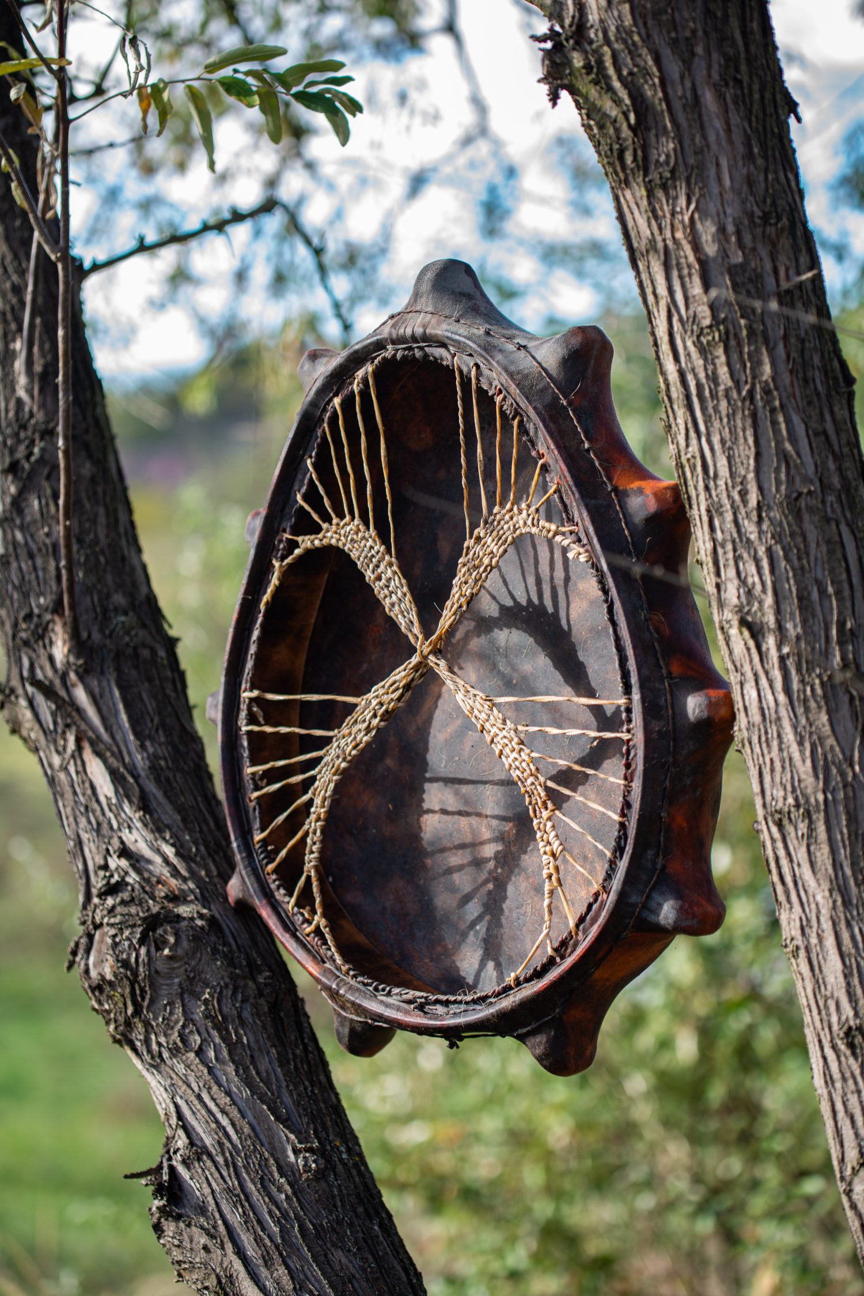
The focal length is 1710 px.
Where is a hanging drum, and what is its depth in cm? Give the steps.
Pixel: (473, 688)
Edges: (447, 260), (486, 1032)
Apparent size = sqrt((486 - 447)^2 + (1032 - 260)^2) = 773 px
True size ≈ 51.7 cm
Depth = focal length * true size / apparent size = 1710 * 51.7 / 773 = 114.4 cm
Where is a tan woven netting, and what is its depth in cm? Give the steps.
Pixel: (423, 659)
Edges: (371, 368), (511, 980)
Apparent size = sqrt((511 - 371)^2 + (980 - 368)^2) = 628 px
True size ≈ 42.8 cm
Depth = focal length * true size / apparent size = 1710 * 42.8 / 628 = 116.5 cm
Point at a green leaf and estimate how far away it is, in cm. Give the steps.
Pixel: (202, 122)
Edges: (192, 86), (214, 170)
Apparent size = sqrt((214 - 192)^2 + (170 - 86)^2) = 87 px
True size ≈ 6.0 cm
Depth = focal length * true size / apparent size = 1710 * 6.0 / 87 = 117.9 cm
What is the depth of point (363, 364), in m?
1.17
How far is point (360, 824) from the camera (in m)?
1.25
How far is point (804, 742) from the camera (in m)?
0.97
